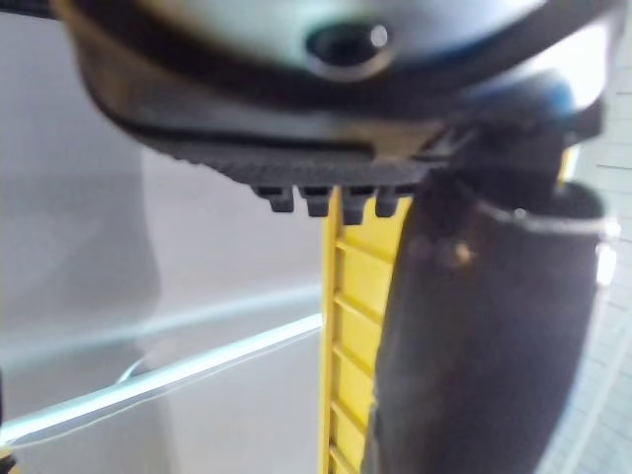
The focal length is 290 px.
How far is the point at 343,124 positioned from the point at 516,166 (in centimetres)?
3.3

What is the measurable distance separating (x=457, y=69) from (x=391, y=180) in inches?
1.24

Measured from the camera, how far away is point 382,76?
4.9 centimetres

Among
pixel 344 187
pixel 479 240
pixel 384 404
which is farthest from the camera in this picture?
pixel 344 187

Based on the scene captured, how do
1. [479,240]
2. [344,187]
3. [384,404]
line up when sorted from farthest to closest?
[344,187]
[384,404]
[479,240]

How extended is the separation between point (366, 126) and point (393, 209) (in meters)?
0.08

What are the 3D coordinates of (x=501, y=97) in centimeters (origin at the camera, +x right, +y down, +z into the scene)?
(3.0, -2.7, 5.2)

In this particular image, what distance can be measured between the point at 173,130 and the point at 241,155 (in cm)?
1.6

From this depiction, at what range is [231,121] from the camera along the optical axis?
0.06 metres

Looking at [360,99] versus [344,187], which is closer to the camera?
[360,99]

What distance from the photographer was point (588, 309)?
4.2 centimetres

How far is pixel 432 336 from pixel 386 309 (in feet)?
0.04

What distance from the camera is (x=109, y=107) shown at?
0.221ft

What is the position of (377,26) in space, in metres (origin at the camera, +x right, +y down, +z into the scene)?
(0.008, -0.036, 0.047)

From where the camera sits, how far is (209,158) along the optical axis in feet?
0.23

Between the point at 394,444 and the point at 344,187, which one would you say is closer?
the point at 394,444

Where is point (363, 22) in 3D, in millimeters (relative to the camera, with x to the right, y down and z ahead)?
(5, -36, 47)

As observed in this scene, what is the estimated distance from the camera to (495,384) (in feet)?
0.17

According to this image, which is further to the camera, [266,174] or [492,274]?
[266,174]

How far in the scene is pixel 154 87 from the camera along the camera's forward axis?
0.06 metres

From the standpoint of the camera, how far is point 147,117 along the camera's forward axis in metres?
0.07

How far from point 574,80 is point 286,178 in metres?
0.06

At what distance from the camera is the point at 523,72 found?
51mm
